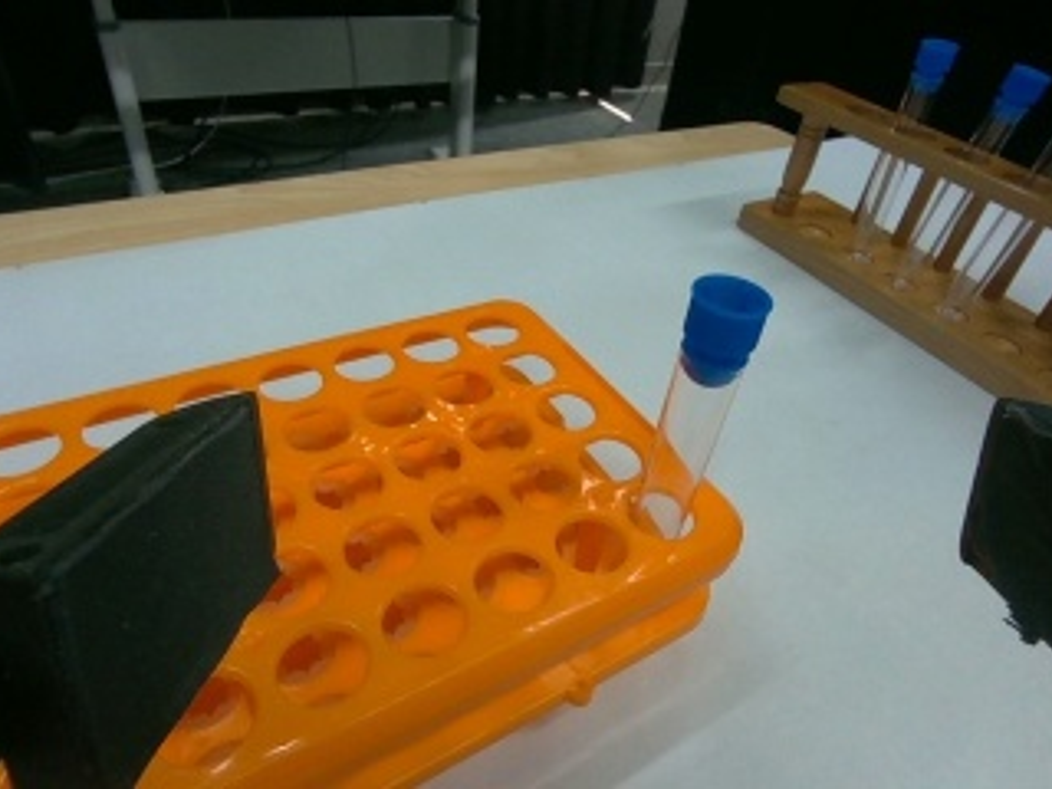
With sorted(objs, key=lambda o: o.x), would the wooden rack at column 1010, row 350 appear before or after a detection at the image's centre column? after
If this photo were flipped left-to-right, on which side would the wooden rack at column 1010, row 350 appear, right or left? left
